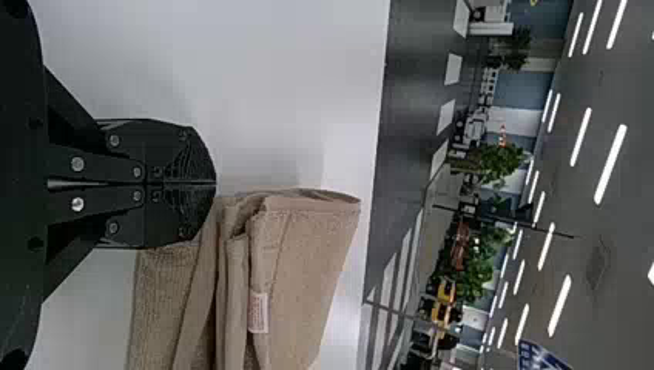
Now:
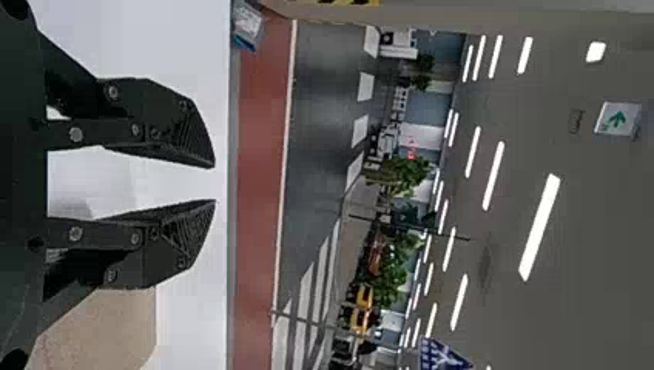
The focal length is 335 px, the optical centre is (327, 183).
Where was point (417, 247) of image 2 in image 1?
[505, 242]
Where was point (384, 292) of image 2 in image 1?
[468, 287]
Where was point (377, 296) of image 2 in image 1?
[459, 291]
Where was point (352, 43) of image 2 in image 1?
[441, 22]
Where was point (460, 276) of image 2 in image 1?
[561, 277]
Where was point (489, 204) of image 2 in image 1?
[603, 197]
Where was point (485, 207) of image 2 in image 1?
[596, 200]
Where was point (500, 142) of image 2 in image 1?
[621, 125]
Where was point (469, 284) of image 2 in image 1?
[573, 286]
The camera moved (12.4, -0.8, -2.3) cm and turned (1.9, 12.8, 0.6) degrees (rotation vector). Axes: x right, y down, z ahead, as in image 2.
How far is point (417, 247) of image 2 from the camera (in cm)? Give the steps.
In image 1: (505, 242)
Lens distortion: small
With the camera's turn undone = (505, 242) rotated by (-1.9, -12.8, -0.6) degrees = (419, 247)
Shift in x = 419 − 417 = 2 px, too small to triangulate
Depth by eye ≈ 1275.8 cm
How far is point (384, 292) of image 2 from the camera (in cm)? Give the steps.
In image 1: (468, 287)
Lens distortion: small
With the camera's turn undone = (468, 287) rotated by (-1.9, -12.8, -0.6) degrees = (388, 291)
Shift in x = 388 − 384 = 4 px, too small to triangulate
Depth by eye ≈ 1042.7 cm
